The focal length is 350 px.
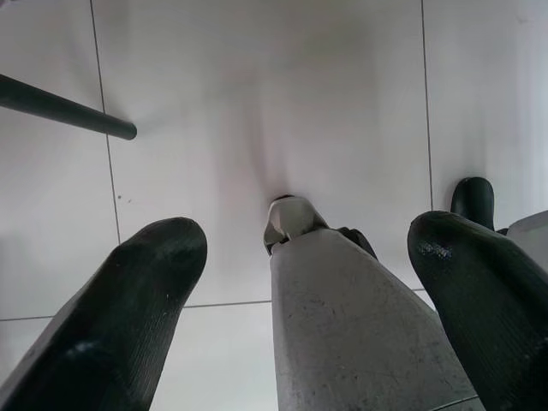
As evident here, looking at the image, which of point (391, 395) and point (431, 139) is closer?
point (391, 395)

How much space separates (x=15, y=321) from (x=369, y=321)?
2.524ft

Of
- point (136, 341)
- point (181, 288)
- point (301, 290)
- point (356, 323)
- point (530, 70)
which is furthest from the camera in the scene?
point (530, 70)

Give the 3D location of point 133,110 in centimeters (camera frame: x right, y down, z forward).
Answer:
(-25.1, -16.7, 60.3)

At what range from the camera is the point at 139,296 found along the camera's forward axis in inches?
2.58

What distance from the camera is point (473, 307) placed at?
0.07 m

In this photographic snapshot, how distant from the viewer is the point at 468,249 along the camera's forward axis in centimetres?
7.7

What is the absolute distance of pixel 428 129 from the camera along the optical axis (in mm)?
602

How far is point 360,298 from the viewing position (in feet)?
0.43

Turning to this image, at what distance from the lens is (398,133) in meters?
0.60

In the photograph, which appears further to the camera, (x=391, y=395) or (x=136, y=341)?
(x=391, y=395)

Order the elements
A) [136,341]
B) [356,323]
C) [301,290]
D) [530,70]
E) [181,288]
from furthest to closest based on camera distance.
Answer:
[530,70] > [301,290] > [356,323] > [181,288] > [136,341]

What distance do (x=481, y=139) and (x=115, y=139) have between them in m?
0.64

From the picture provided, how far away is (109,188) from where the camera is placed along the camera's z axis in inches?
24.39

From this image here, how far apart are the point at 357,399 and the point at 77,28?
711 millimetres

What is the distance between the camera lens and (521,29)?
0.58m

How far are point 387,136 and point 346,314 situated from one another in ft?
1.75

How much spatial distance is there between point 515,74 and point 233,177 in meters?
0.52

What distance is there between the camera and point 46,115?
416 millimetres

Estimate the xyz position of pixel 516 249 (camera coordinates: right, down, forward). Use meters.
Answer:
(0.050, 0.009, 0.072)

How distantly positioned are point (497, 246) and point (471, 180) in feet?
1.97

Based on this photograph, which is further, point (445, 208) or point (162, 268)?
point (445, 208)

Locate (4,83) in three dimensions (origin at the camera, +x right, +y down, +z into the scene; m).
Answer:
(-0.277, -0.124, 0.351)
